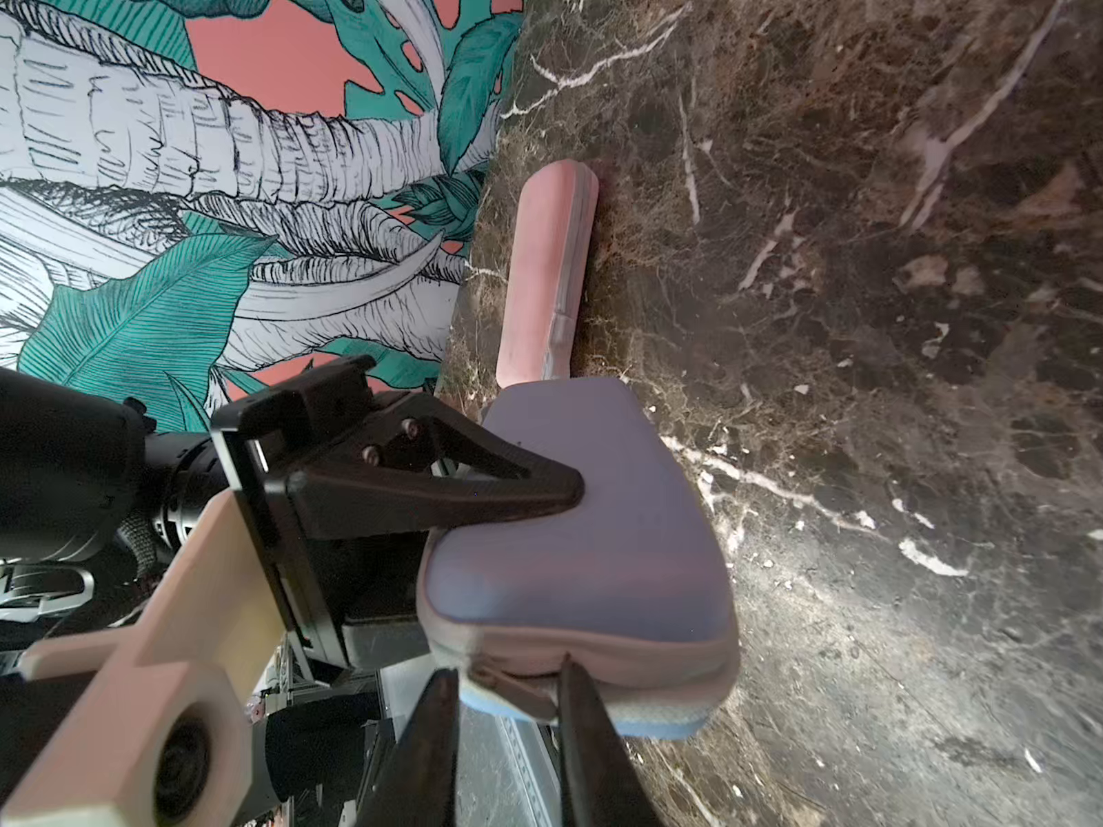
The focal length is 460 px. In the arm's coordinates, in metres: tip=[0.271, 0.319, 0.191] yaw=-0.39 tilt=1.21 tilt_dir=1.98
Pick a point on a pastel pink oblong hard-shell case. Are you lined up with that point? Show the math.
Pastel pink oblong hard-shell case: at (558, 196)
Spot straight below the gripper: (919, 629)
Error right in the image ≈ -0.154 m
Error up in the image ≈ 0.270 m
Image right, in the arm's axes = (cos(yaw), sin(yaw)) = (cos(-0.39), sin(-0.39)) = (0.925, -0.380)
Image up, in the arm's axes = (-sin(yaw), cos(yaw)) = (0.380, 0.925)
Move = error right * image right + error up * image up = -0.154 * (0.925, -0.380) + 0.270 * (0.380, 0.925) = (-0.040, 0.308) m
Target = tip + move = (0.271, 0.319) + (-0.040, 0.308) = (0.231, 0.627) m
Distance to move = sqrt((-0.040)^2 + 0.308^2) = 0.311 m
Lined up (within 0.02 m)? 0.311 >= 0.02, so no
